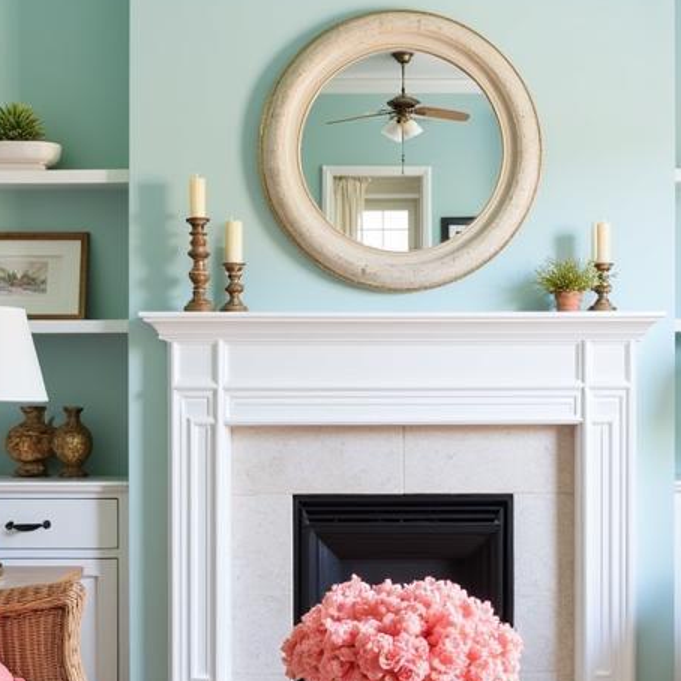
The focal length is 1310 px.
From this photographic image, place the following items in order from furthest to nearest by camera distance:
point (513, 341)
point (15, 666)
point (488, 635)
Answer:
point (513, 341), point (15, 666), point (488, 635)

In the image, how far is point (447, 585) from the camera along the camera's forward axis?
2275 mm

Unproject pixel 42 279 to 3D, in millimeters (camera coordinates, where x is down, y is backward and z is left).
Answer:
(-203, -4573, 1020)

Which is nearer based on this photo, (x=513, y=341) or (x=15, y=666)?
(x=15, y=666)

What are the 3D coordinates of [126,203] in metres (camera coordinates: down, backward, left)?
(-0.47, -4.60, 0.73)

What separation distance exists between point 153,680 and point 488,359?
1508 millimetres

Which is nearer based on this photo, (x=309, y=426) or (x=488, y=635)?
(x=488, y=635)

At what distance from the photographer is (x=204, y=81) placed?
4.29 metres

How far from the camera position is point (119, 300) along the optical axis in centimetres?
459

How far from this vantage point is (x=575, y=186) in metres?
4.25

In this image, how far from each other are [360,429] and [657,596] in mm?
1112

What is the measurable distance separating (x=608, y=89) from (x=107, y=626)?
2.39 m

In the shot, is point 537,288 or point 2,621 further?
point 537,288

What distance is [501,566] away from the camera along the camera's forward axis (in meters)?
4.20

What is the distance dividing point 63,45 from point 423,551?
213 centimetres

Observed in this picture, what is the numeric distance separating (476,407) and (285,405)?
0.61 m

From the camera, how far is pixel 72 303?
14.9 ft

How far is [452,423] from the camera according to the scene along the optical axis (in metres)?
4.16

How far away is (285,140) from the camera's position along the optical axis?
4.22 metres

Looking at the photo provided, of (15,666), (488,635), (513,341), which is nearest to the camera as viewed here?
(488,635)

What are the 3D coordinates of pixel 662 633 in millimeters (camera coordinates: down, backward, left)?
(957, -4186, -1050)

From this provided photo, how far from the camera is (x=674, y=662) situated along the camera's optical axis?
420 centimetres

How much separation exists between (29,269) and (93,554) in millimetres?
1022
